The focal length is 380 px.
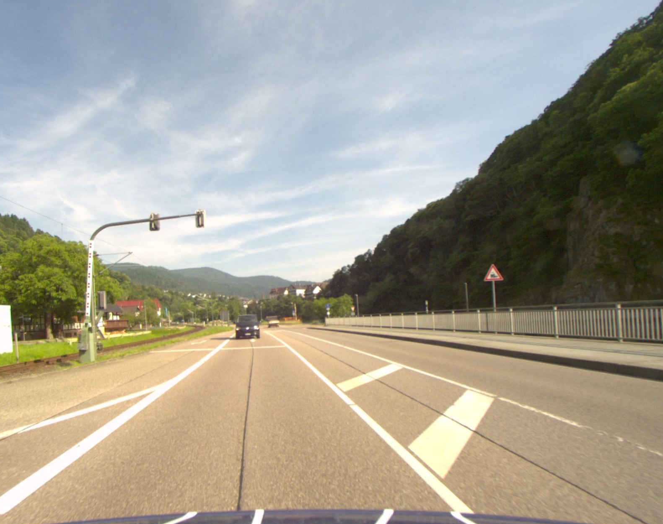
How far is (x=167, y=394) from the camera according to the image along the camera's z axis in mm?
7825

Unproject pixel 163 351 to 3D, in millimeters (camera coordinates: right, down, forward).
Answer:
(-9262, 4848, 19201)

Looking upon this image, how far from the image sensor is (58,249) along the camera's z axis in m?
36.3

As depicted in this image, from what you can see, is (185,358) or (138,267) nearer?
(185,358)

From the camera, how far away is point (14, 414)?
5.93 metres

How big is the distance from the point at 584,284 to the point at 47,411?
85.0 metres

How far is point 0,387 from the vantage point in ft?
27.3

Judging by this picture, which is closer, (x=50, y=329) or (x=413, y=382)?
(x=413, y=382)

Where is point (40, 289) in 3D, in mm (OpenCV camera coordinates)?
(-29193, 2524, 33574)

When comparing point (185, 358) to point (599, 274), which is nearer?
point (185, 358)

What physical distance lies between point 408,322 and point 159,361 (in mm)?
18489

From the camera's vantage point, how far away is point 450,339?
59.3 ft

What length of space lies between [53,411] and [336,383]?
6.15 meters

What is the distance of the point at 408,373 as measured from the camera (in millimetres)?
10578

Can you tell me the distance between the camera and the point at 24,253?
39699 mm

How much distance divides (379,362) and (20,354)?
70.4ft

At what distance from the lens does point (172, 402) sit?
698 centimetres

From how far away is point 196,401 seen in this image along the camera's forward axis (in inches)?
280

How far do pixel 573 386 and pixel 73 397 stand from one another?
10.7 meters

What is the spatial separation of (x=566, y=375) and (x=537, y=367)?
1287 millimetres

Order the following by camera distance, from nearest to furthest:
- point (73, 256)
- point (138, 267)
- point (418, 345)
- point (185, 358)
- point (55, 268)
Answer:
point (185, 358) → point (418, 345) → point (138, 267) → point (55, 268) → point (73, 256)

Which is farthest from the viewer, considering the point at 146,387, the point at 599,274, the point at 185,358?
the point at 599,274

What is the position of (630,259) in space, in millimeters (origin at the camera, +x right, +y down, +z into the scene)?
(46853, 537, 72954)
